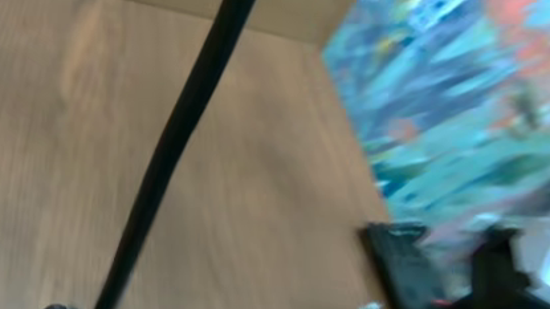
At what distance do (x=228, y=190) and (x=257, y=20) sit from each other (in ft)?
1.262

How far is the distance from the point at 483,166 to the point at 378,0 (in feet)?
2.436

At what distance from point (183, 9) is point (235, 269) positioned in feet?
1.555

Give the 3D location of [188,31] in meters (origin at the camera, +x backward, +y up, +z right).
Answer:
(-0.692, 0.198, -0.140)

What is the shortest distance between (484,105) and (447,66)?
0.658 ft

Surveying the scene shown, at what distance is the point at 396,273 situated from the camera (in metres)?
0.496

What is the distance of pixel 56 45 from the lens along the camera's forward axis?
1.784ft

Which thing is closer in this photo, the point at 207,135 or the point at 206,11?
the point at 207,135

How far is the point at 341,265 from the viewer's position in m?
0.503

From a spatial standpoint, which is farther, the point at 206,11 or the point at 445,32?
the point at 445,32

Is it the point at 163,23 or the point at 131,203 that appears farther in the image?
the point at 163,23

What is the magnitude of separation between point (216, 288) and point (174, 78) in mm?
313

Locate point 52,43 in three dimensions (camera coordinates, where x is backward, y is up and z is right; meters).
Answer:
(-0.545, 0.148, -0.295)

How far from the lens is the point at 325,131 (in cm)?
66.4

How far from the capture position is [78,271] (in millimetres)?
364

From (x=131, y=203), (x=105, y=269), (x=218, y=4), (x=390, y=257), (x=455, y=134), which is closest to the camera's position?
(x=105, y=269)

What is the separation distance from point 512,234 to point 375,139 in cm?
74.6

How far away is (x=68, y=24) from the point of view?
58.2cm

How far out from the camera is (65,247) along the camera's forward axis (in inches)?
14.71

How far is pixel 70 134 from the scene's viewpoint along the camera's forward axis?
460 millimetres

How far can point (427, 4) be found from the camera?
858mm

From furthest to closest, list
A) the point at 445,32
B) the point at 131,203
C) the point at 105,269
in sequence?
the point at 445,32
the point at 131,203
the point at 105,269

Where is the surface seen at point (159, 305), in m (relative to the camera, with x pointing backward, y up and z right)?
(-0.377, -0.138, -0.106)
